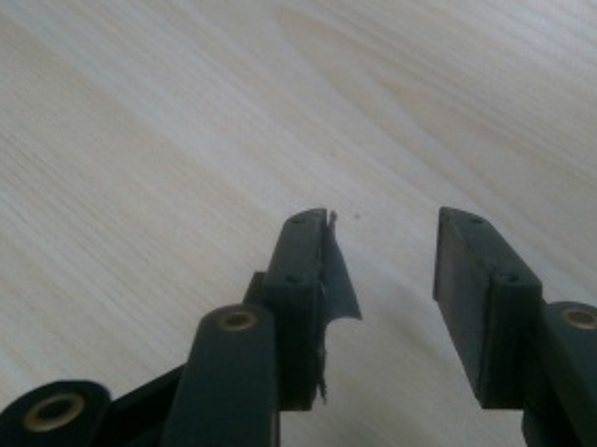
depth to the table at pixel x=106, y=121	0.164 metres.
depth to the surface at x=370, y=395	0.128 metres.
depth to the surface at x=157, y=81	0.167 metres.
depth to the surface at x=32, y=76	0.173 metres.
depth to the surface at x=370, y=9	0.167 metres.
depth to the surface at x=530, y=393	0.067 metres.
